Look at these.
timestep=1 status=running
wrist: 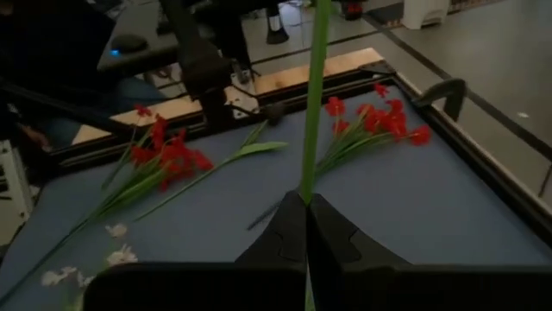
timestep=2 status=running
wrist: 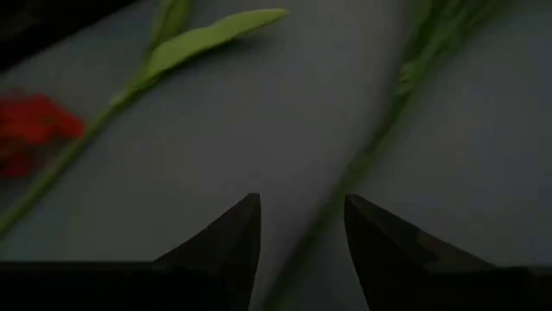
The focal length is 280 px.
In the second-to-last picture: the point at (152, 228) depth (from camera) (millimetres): 430
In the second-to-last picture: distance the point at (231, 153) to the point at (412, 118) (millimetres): 331
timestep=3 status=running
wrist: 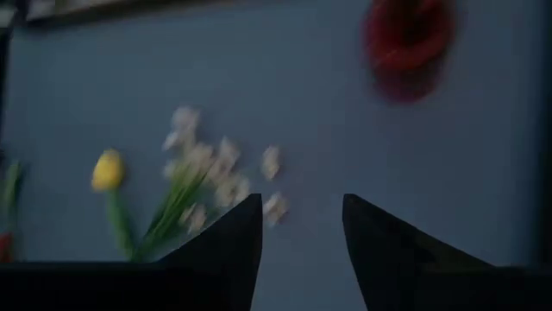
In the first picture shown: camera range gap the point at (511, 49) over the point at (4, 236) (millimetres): 1623
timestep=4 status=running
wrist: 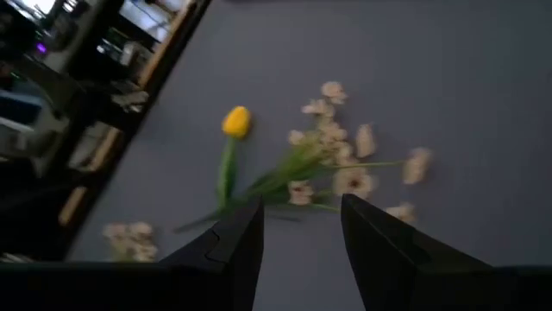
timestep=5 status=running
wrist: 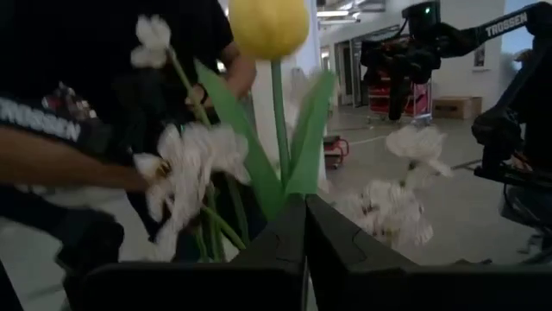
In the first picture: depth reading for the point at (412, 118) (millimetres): 498
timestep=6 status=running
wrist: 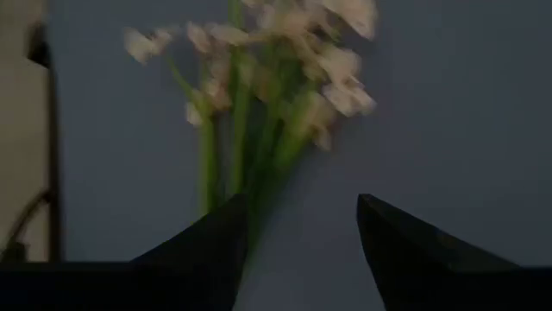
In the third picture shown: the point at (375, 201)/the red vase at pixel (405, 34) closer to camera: red vase at pixel (405, 34)
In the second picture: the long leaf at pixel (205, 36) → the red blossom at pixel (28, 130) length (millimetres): 107
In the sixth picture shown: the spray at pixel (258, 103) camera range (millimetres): 170
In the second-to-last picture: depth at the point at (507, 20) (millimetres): 633
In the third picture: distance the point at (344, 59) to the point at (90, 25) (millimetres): 436
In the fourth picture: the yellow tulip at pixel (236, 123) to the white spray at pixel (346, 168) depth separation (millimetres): 117
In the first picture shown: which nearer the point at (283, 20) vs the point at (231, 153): point at (231, 153)
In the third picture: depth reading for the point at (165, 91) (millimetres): 380
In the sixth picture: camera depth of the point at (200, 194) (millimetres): 184
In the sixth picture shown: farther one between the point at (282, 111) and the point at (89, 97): point at (89, 97)
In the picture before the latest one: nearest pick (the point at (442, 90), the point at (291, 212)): point at (291, 212)
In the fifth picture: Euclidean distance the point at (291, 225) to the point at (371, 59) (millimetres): 679
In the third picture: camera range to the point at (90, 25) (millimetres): 461
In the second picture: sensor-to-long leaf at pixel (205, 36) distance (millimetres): 158
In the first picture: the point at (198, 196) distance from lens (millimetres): 460
